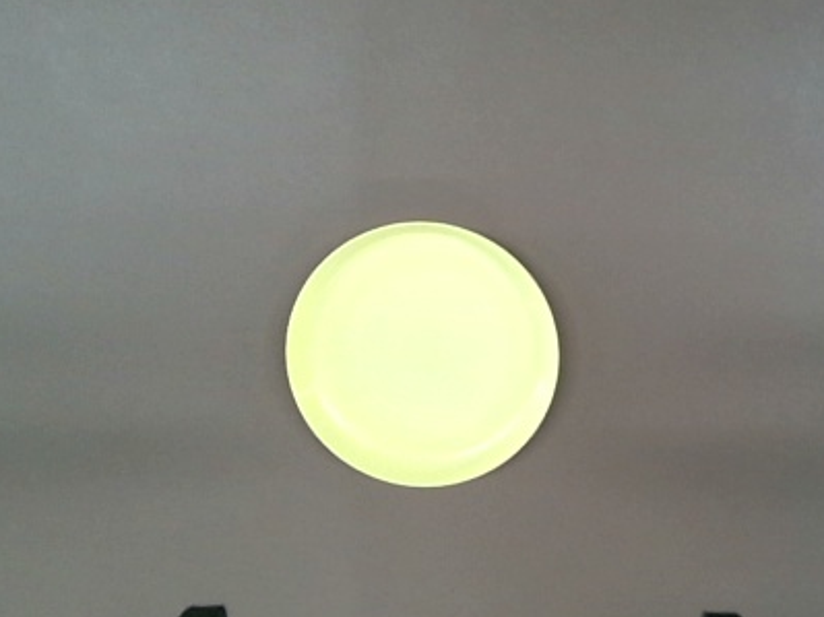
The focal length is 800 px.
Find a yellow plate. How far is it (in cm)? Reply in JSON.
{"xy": [422, 333], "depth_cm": 55.4}
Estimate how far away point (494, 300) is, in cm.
54.8
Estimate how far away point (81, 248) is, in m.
0.54
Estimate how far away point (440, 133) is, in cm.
53.0
